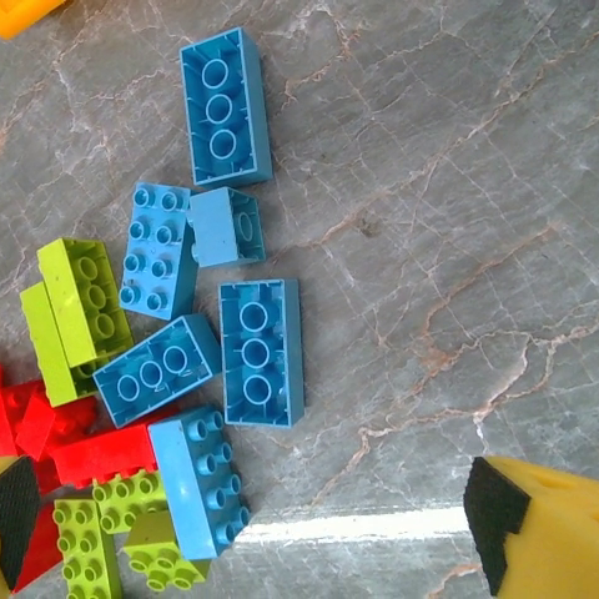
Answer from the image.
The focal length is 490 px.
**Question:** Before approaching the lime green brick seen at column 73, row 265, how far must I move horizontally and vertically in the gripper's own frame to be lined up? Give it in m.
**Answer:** 0.09 meters left / 0.02 meters down

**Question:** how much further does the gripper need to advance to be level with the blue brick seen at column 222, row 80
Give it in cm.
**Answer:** Approx. 18 centimeters

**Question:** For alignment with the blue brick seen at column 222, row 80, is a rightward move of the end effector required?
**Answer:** No

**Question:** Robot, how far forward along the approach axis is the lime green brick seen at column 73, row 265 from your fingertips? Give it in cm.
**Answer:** Approx. 16 centimeters

